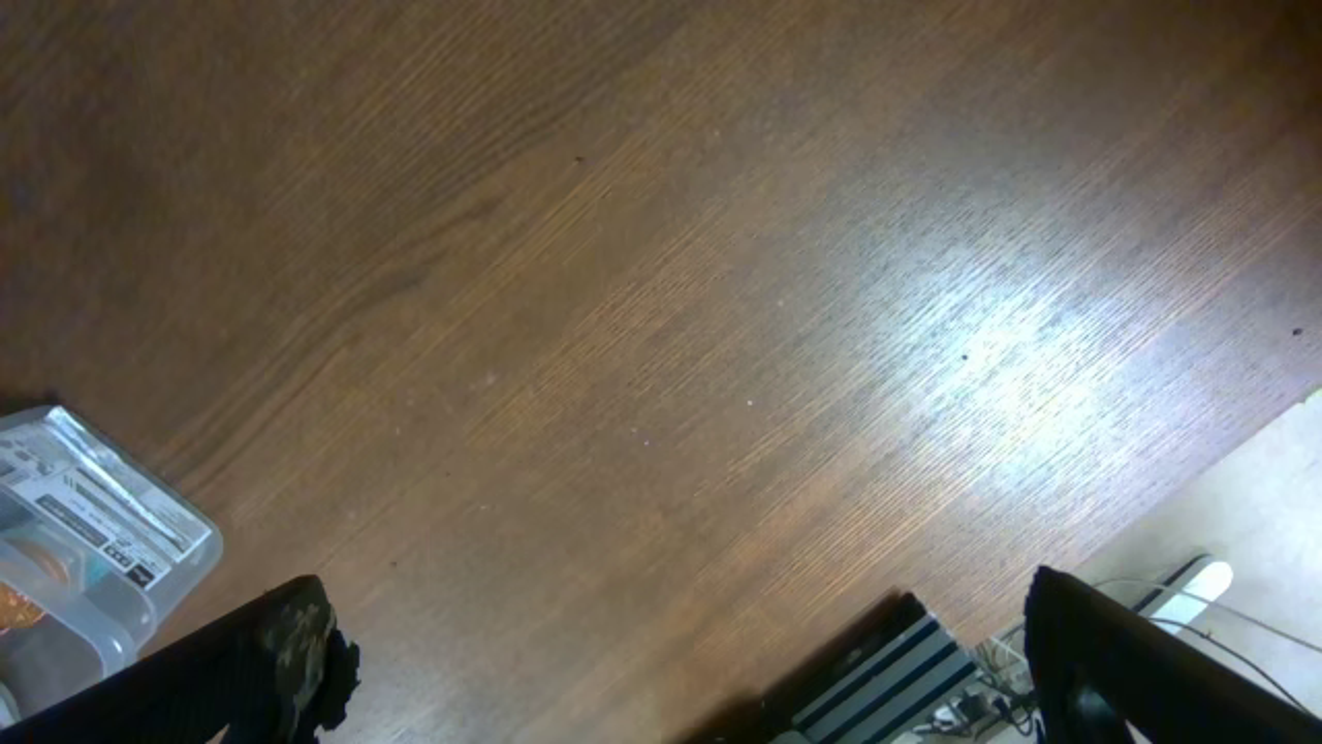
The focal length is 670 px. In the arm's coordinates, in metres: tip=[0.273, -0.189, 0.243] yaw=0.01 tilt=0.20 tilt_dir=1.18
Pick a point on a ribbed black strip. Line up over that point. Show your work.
Ribbed black strip: pixel (841, 695)
Going straight down, the gripper lands at: (617, 317)
Gap right in the image: about 0.131 m
Gap up in the image: about -0.224 m
Image right, in the arm's axes = (cos(yaw), sin(yaw)) = (cos(0.01), sin(0.01)) = (1.000, 0.010)
Image up, in the arm's axes = (-sin(yaw), cos(yaw)) = (-0.010, 1.000)
Move = gap right * image right + gap up * image up = 0.131 * (1.000, 0.010) + (-0.224) * (-0.010, 1.000) = (0.133, -0.223) m
New position = tip + move = (0.273, -0.189) + (0.133, -0.223) = (0.406, -0.412) m
Distance to move = sqrt(0.133^2 + (-0.223)^2) = 0.260 m
Lined up before the move (within 0.02 m)? 0.260 >= 0.02, so no
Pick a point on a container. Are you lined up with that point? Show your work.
Container: pixel (108, 544)
Going straight down, the gripper lands at: (617, 317)
Gap right in the image: about -0.225 m
Gap up in the image: about -0.090 m
Image right, in the arm's axes = (cos(yaw), sin(yaw)) = (cos(0.01), sin(0.01)) = (1.000, 0.010)
Image up, in the arm's axes = (-sin(yaw), cos(yaw)) = (-0.010, 1.000)
Move = gap right * image right + gap up * image up = -0.225 * (1.000, 0.010) + (-0.090) * (-0.010, 1.000) = (-0.224, -0.092) m
New position = tip + move = (0.273, -0.189) + (-0.224, -0.092) = (0.049, -0.281) m
Distance to move = sqrt((-0.224)^2 + (-0.092)^2) = 0.242 m
Lined up (within 0.02 m)? 0.242 >= 0.02, so no
